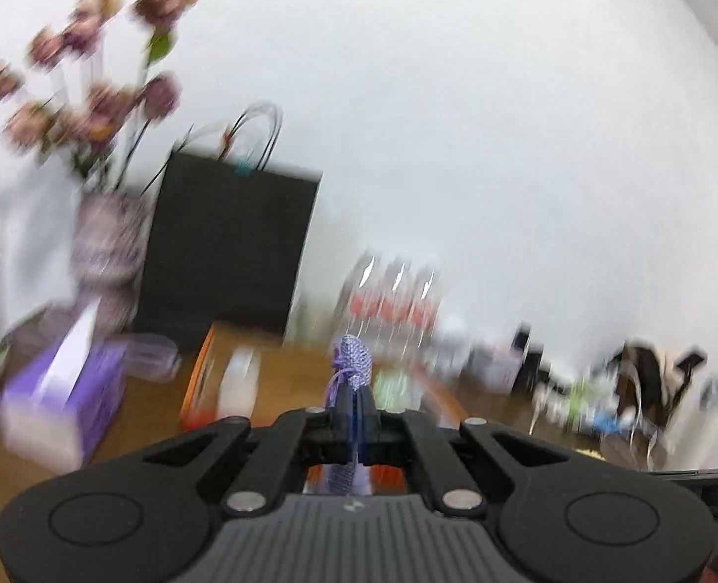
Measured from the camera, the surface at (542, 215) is 79.1 centimeters away.
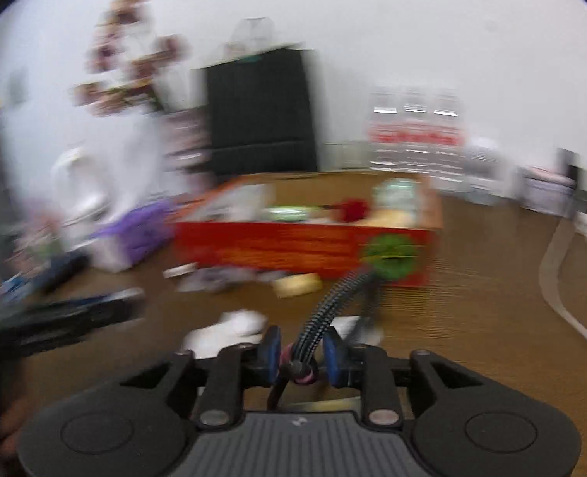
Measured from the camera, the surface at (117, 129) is 86.6 centimeters away.
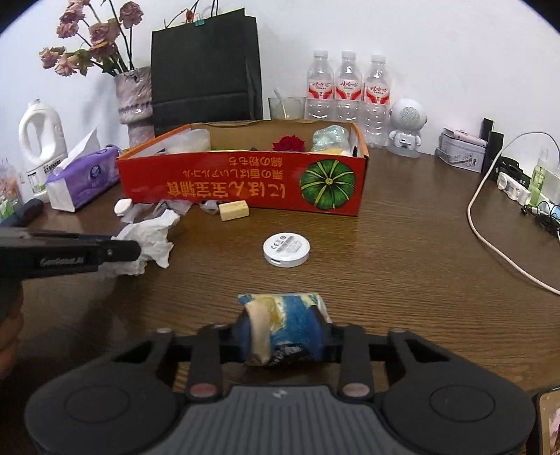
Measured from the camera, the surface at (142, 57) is 52.2 centimeters away.
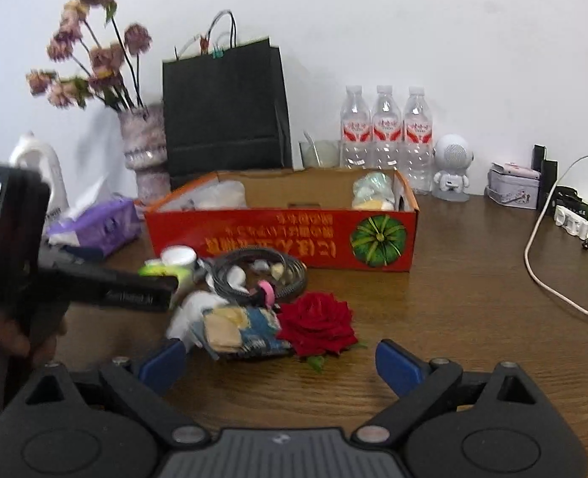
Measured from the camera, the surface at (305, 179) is 53.5 centimeters away.
